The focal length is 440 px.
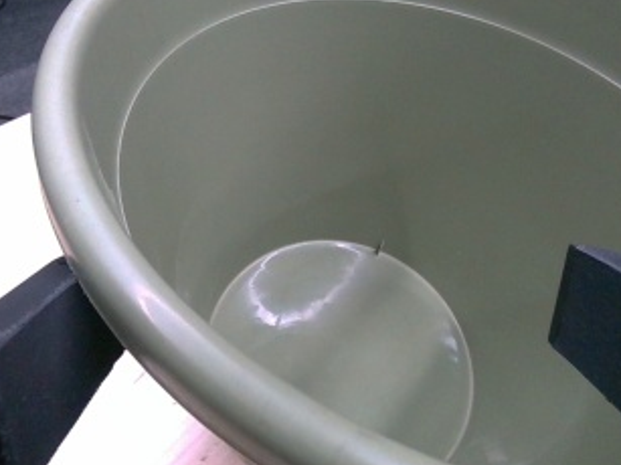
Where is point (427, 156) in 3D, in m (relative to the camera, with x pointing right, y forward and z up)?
(0.051, 0.192, 0.033)

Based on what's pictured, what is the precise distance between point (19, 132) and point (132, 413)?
0.876ft

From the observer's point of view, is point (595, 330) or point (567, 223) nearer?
point (595, 330)

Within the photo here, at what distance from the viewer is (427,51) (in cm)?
17.8

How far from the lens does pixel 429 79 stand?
181 mm

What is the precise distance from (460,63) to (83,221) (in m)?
0.161

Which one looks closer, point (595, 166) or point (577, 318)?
point (577, 318)

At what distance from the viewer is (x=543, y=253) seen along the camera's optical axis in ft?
0.575

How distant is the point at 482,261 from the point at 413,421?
0.072 metres

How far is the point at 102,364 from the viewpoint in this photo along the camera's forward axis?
0.251 ft

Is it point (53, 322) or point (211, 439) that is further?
point (211, 439)

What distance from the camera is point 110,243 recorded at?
6.4 cm

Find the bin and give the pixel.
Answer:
[296, 189]

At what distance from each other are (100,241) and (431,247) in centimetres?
16.0

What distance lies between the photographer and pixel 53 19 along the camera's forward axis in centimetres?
166.9

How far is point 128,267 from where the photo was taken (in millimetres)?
62

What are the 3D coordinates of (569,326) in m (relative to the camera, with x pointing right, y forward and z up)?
(0.049, 0.085, -0.018)

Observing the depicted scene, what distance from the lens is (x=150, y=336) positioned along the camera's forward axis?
2.30 inches
